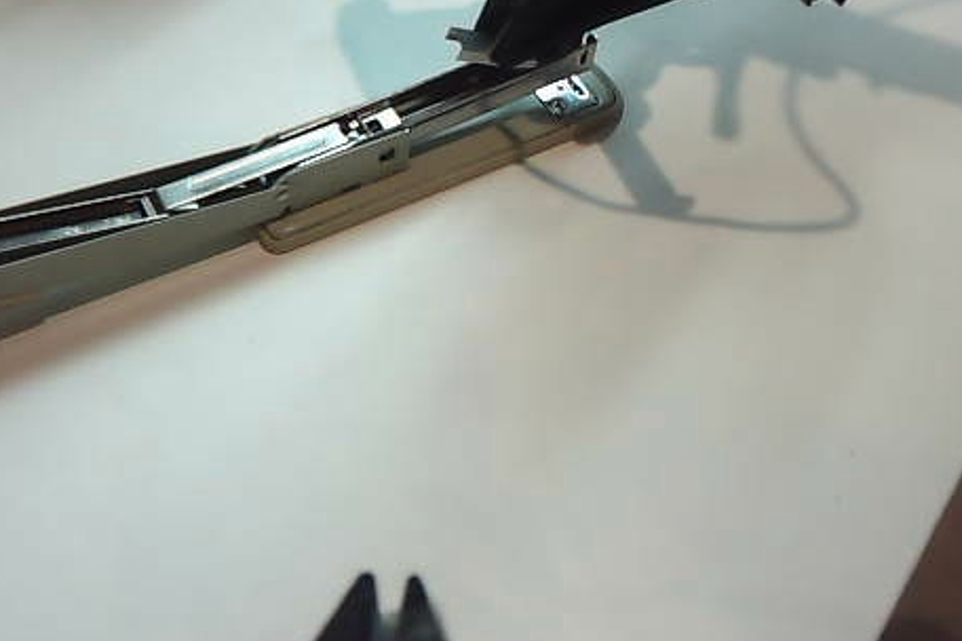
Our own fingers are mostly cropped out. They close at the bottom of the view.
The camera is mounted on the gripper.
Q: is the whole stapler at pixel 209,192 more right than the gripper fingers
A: no
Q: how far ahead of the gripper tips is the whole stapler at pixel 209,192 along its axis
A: 0.212 m
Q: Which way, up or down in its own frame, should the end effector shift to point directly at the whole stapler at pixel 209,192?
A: down
